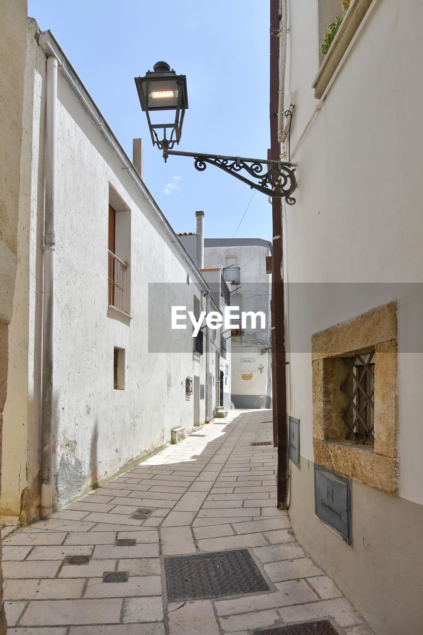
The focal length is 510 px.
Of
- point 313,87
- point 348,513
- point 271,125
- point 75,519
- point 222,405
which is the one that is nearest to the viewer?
point 348,513

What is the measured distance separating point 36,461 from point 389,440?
12.2 feet

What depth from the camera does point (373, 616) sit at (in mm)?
2740

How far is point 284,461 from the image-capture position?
5.27 metres

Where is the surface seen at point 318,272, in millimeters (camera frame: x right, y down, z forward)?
(853, -363, 4113)

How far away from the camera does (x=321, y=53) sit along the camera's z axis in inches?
163

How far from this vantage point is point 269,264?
12.0 metres

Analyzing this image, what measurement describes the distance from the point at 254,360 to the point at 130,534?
86.8 ft

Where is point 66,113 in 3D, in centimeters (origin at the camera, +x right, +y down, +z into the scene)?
(-169, -237, 598)

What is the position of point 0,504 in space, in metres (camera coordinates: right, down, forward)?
(-1.97, 1.75, 4.80)

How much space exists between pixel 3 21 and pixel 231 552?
12.7 ft

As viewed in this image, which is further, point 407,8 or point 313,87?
point 313,87

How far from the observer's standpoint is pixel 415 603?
230 centimetres

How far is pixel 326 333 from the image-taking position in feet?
12.4

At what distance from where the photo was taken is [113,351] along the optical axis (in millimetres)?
7547

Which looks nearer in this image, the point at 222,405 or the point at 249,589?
the point at 249,589

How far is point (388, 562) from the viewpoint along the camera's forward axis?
103 inches

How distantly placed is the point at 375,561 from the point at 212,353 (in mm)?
18310

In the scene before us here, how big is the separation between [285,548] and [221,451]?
624 cm

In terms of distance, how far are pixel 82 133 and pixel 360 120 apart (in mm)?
4364

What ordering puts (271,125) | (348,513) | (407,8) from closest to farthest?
(407,8) → (348,513) → (271,125)

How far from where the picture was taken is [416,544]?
231 centimetres
